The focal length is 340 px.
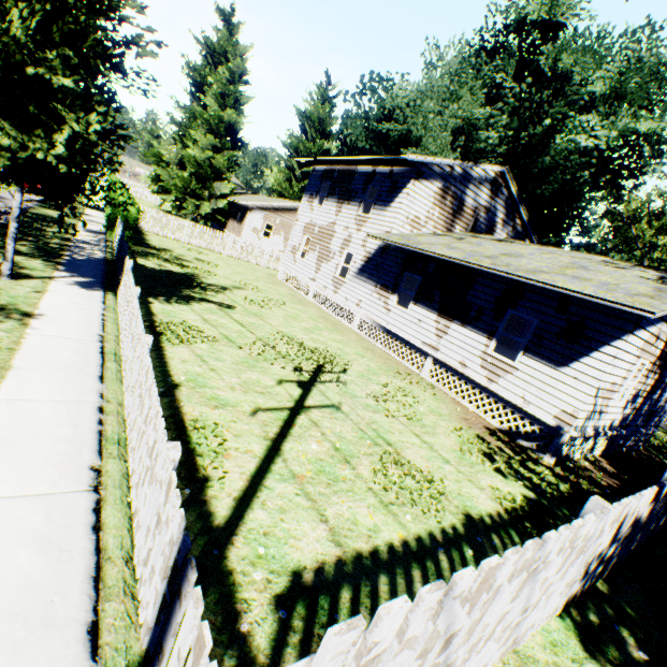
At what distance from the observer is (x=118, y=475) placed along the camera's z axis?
399 centimetres

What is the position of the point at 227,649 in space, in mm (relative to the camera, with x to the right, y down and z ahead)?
(-893, 2647, 2873)

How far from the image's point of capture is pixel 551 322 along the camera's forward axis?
1008 cm

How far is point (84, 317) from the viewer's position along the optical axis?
7566 mm

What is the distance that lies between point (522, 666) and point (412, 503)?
2212mm

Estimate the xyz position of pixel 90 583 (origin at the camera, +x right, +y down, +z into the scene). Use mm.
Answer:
(-2039, 2099, 2878)

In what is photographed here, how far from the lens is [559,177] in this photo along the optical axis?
82.9 feet

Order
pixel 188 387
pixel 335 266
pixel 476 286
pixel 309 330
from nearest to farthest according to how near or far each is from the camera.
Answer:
pixel 188 387 → pixel 476 286 → pixel 309 330 → pixel 335 266

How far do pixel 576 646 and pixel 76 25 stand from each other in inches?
492

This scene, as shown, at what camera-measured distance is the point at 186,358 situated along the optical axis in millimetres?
7704

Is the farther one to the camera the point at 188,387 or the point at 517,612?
the point at 188,387

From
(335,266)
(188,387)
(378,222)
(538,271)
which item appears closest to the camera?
(188,387)

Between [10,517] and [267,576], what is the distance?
247 centimetres

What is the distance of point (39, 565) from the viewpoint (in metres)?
2.87

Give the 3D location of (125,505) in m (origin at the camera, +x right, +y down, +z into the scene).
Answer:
(-2.24, 1.85, 3.69)

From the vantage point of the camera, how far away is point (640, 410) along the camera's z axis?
12.5m

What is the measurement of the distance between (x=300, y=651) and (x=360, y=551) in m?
1.44

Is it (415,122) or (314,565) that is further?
(415,122)

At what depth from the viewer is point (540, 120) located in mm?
23687

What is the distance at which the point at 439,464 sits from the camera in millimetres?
7283

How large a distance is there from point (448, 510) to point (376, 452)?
161 centimetres

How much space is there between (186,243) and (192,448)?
2317 cm

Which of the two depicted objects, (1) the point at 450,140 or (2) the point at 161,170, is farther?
(2) the point at 161,170
